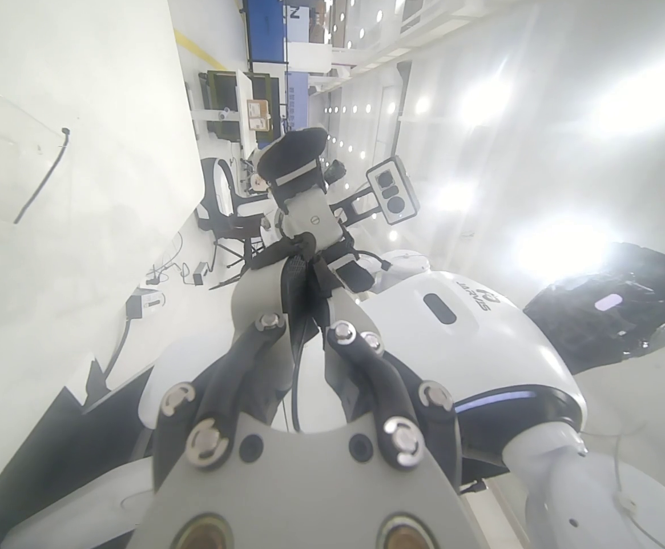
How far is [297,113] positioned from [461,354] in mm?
6128

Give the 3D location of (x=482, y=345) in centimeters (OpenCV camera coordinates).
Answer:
(20.0, 9.5, 36.6)

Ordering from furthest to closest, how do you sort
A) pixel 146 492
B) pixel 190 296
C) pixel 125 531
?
pixel 190 296 → pixel 125 531 → pixel 146 492

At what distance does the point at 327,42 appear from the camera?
200.42 inches

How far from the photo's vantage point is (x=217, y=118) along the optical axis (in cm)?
186.1

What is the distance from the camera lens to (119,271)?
1.111 feet

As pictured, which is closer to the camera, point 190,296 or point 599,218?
point 190,296

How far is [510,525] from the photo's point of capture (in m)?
3.362

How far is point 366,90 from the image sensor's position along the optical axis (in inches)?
228.54

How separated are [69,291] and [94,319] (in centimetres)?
4.9

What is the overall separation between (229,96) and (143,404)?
2.887m

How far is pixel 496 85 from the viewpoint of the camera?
3642 millimetres

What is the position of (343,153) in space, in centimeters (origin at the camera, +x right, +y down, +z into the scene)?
(25.5, -310.2, 645.3)

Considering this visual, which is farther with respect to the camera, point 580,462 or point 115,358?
point 115,358

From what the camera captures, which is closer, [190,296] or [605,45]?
[190,296]

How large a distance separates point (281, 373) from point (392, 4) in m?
6.789

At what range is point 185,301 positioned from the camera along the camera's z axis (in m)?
2.103

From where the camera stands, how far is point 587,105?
9.523 feet

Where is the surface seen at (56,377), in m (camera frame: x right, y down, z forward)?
(-0.281, 0.105, 0.240)

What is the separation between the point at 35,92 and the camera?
0.726 ft

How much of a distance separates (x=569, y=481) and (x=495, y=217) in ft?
13.730

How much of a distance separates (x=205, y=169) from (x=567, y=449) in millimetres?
2570

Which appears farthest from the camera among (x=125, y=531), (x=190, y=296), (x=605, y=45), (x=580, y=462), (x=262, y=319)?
(x=605, y=45)
